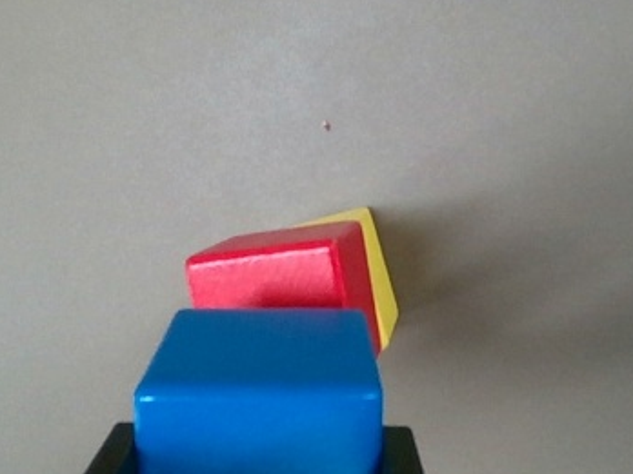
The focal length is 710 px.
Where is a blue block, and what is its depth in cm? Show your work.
Location: (259, 402)
Edges: (137, 452), (379, 452)
Span in the image = 379 - 137 = 242 px
Real span: about 5.0 cm
Distance from the camera = focal length * real span / span in the image = 710 * 5.0 / 242 = 14.7 cm
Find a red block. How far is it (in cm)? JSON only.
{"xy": [311, 266], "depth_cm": 20.4}
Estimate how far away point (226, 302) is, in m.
0.212
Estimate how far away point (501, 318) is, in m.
0.294
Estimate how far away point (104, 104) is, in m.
0.319
